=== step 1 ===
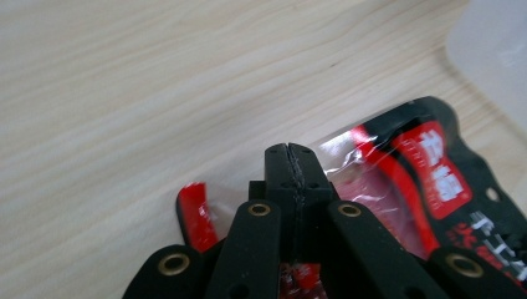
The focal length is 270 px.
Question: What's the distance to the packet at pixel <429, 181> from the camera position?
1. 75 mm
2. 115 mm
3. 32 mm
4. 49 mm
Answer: 2. 115 mm

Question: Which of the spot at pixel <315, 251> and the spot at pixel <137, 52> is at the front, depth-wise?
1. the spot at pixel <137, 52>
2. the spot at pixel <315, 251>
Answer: 2. the spot at pixel <315, 251>

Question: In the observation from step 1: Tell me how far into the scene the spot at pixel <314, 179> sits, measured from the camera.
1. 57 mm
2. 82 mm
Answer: 2. 82 mm

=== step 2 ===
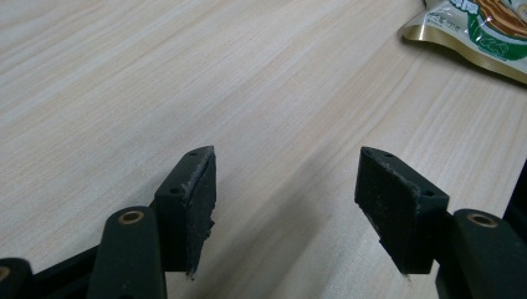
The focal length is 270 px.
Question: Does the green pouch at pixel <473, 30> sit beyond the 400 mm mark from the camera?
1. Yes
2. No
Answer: 2. No

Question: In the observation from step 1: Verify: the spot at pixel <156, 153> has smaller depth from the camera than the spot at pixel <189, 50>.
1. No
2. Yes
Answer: 2. Yes

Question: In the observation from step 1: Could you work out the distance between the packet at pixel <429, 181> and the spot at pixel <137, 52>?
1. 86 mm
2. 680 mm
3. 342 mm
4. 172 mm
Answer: 4. 172 mm

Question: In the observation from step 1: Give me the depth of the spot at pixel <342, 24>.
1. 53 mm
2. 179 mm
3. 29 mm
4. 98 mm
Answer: 2. 179 mm

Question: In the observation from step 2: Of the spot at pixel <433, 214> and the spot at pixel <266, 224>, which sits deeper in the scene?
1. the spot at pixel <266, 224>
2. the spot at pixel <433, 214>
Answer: 1. the spot at pixel <266, 224>

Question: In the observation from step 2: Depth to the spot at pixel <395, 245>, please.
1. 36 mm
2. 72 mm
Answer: 2. 72 mm

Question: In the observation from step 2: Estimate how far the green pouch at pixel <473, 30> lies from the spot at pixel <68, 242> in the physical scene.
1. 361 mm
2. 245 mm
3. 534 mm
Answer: 2. 245 mm

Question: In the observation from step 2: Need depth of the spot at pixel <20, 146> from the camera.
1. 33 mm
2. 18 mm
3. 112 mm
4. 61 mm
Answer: 3. 112 mm

